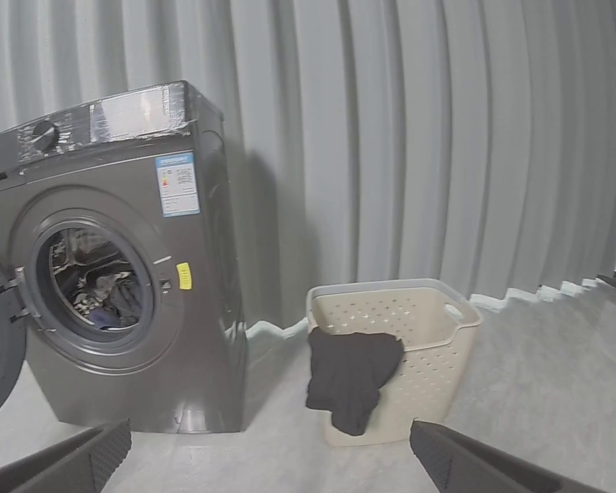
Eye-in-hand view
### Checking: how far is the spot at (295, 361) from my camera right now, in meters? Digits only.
1.031

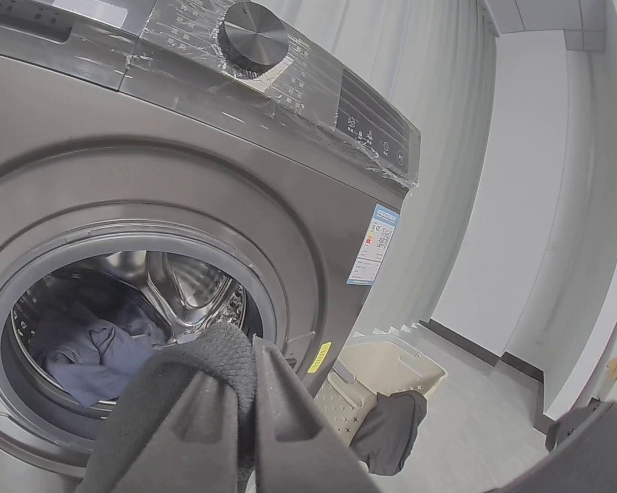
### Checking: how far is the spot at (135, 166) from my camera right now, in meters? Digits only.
0.163

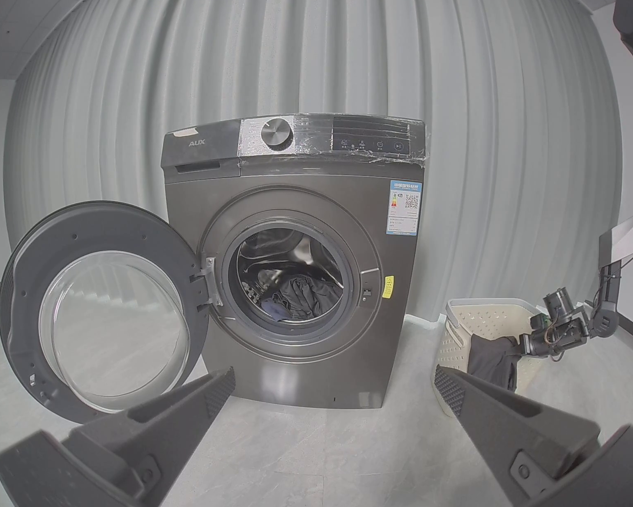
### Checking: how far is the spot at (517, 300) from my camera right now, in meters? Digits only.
0.607

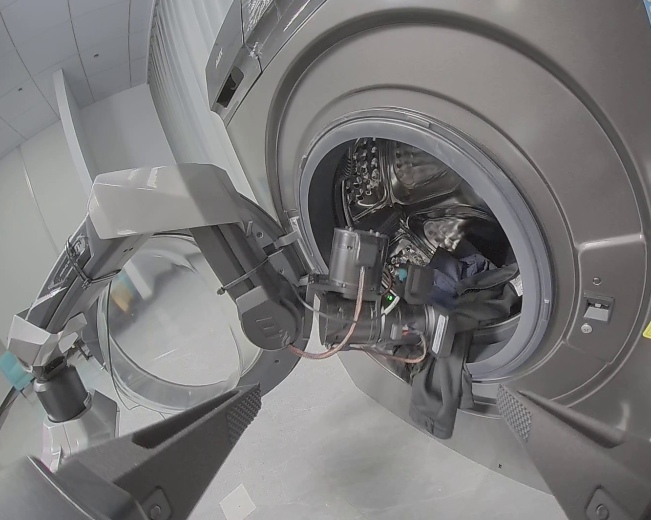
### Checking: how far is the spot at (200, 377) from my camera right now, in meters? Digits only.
0.460

